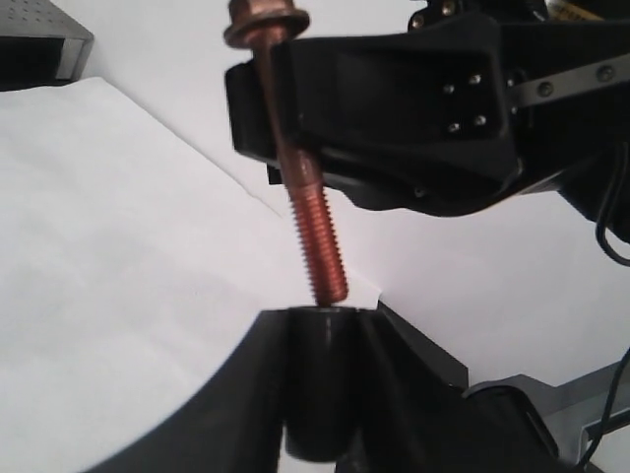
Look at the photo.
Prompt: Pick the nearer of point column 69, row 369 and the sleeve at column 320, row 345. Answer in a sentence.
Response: In the depth comparison of point column 69, row 369 and the sleeve at column 320, row 345, the closer one is the sleeve at column 320, row 345.

